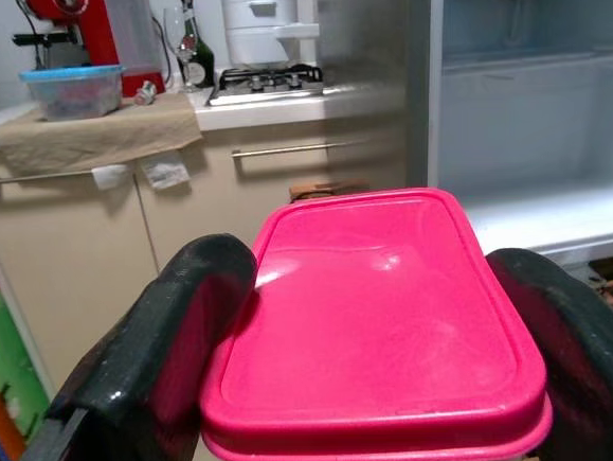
| which farther pixel (240,157) or pixel (204,384) | pixel (240,157) |
| direct distance pixel (3,451)–pixel (372,214) (centimeters) | 107.4 |
| camera depth of pixel (3,451) (centimeters) | 88.1 |
| spatial distance pixel (355,218) to pixel (204,384) (centimeters) | 6.7 |
| measured depth of pixel (192,59) (centimeters) | 109.4 |
| closer: pixel (355,218) or pixel (34,305) | pixel (355,218) |
